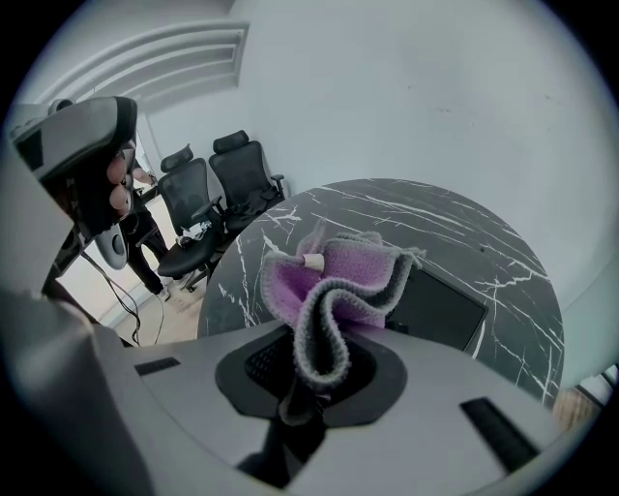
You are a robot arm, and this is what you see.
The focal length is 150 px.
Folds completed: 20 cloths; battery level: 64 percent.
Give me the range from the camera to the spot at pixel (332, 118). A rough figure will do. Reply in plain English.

The depth is 24 in.

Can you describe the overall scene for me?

A gripper is close to a crumpled purple and grey cloth at a round, dark marble-patterned table, with a flat black object beside the cloth. Two black office chairs stand against a pale wall, and part of a person in dark trousers can be seen behind a handheld device on the left.

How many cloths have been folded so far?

20 cloths have been folded so far.

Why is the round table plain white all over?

It's actually black with white veins.

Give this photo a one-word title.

Gripping

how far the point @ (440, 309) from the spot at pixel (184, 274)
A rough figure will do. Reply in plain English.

Just about 48 in.

